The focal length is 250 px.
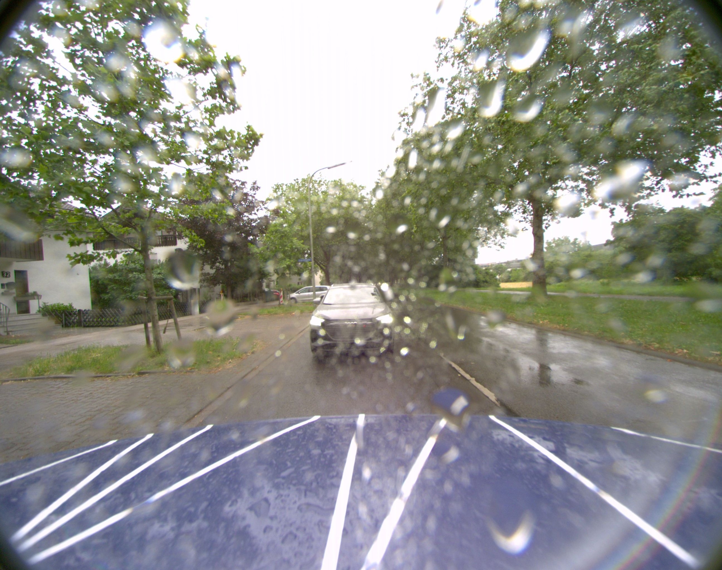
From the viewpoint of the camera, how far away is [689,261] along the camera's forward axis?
20.5m

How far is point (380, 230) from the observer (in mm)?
37478

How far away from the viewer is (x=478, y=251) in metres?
40.4

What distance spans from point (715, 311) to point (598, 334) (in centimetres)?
486

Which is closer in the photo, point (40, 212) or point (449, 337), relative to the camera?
point (40, 212)

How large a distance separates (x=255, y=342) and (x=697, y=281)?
33.2m

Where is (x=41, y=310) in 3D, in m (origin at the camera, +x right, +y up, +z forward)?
(-15.44, -1.10, 12.21)

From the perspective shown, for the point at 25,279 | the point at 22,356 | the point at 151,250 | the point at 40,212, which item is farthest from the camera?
the point at 151,250

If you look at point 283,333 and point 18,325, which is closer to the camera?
point 283,333

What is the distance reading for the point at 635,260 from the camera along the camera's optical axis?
2373 centimetres

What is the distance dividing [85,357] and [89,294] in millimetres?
12648

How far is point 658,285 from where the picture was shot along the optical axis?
2070cm

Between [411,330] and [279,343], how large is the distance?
176 inches

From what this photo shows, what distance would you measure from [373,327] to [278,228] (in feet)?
44.2

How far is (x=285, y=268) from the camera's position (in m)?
14.9

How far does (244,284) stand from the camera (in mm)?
24011

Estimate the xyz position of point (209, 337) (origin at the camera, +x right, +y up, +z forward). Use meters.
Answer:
(-5.51, -1.79, 9.11)

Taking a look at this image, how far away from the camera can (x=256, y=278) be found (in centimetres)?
2532

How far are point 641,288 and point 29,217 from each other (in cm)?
3103

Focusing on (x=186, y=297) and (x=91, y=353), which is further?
(x=186, y=297)

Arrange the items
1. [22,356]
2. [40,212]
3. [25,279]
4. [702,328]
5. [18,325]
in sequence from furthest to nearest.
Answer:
1. [25,279]
2. [18,325]
3. [22,356]
4. [702,328]
5. [40,212]

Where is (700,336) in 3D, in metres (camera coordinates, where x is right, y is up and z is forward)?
(7.27, -1.03, 5.45)

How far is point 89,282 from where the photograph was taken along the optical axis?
15.1 meters
